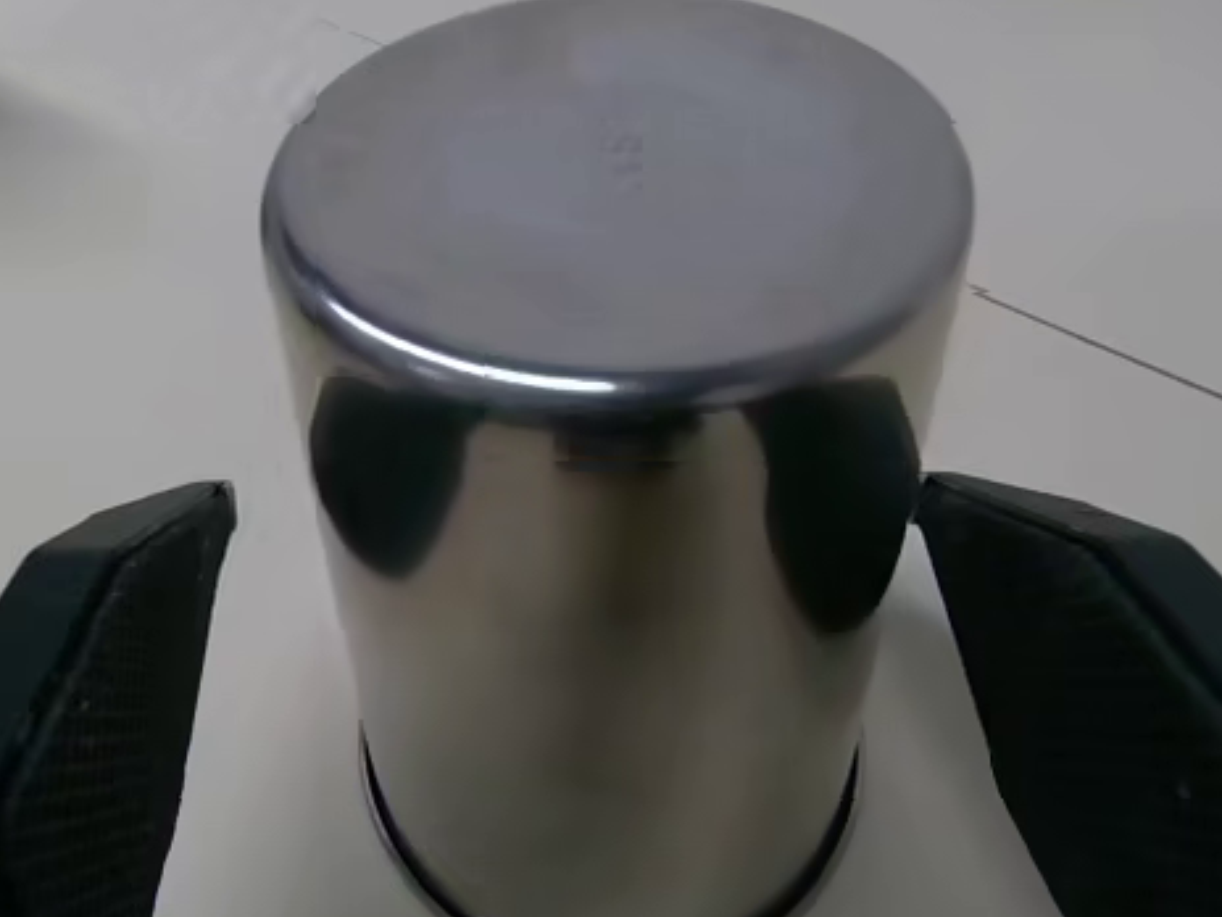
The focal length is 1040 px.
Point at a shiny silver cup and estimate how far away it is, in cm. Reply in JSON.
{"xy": [617, 254], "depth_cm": 7.4}
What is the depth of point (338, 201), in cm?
8.0
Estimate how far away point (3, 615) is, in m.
0.068
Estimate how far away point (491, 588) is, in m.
0.078
